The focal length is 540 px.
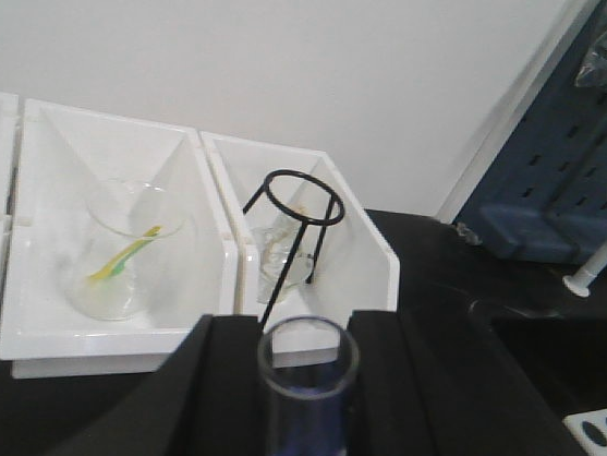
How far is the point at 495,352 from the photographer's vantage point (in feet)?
2.112

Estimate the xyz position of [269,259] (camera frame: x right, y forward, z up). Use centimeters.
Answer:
(-3.2, 50.9, -3.0)

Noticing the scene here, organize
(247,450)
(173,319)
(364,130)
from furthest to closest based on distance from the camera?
(364,130) → (173,319) → (247,450)

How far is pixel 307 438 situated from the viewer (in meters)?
0.095

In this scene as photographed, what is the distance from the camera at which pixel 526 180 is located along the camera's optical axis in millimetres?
841

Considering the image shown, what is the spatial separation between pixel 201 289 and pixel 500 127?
54.3cm

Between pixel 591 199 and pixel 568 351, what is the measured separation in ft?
1.116

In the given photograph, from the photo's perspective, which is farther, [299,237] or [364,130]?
[364,130]

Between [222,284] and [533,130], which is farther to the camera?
[533,130]

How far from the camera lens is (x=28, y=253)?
0.354m

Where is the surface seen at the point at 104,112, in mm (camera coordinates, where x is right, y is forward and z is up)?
(-212, 571, 122)

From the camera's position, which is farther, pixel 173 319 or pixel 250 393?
pixel 173 319

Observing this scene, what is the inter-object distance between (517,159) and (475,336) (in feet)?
0.971

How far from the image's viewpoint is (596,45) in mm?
643

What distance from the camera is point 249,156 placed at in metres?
0.583

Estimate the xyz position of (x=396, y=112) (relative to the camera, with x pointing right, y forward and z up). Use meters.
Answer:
(0.123, 0.705, 0.152)

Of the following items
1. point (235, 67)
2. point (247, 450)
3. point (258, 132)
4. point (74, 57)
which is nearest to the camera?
point (247, 450)

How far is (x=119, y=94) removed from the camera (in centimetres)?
56.4

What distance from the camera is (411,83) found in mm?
682

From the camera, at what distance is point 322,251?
0.576 metres

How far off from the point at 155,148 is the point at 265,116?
0.506 feet

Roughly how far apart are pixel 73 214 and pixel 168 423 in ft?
1.562

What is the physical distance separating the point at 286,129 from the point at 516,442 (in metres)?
0.424
